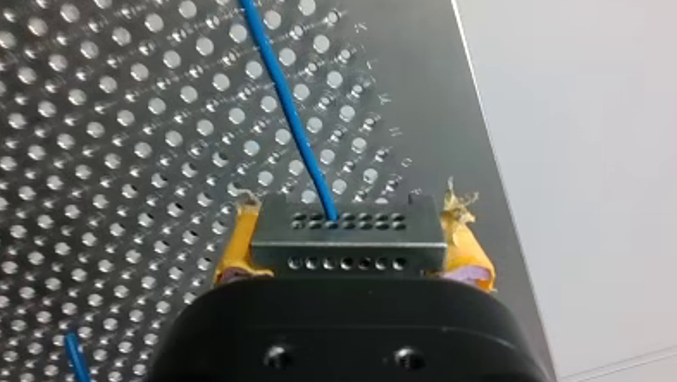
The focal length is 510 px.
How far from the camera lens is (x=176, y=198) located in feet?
1.041

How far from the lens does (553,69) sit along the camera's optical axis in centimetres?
29.1

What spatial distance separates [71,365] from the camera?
36.6 cm

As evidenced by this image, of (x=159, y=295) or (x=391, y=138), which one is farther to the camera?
(x=159, y=295)

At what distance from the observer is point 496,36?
0.936 ft

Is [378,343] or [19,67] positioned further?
[19,67]

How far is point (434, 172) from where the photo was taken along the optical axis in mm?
307

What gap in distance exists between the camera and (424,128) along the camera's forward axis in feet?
0.976

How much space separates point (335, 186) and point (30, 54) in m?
0.185

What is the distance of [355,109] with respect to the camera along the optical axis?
11.61 inches

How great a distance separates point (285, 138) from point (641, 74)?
0.206 m

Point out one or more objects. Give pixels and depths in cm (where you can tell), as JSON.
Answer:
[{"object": "perforated table", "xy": [112, 154], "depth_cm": 30.9}, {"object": "blue cable", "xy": [290, 110]}, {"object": "grey connector", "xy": [345, 255], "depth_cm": 11.2}]

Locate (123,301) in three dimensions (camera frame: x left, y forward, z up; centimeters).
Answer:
(14.3, 34.5, -7.4)

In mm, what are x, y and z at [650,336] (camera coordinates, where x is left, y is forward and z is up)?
(-215, 353, -100)

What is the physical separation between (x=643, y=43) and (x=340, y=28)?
168 millimetres

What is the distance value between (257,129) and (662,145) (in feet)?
0.787

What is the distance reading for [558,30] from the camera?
0.283 metres

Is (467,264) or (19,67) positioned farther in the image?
(19,67)
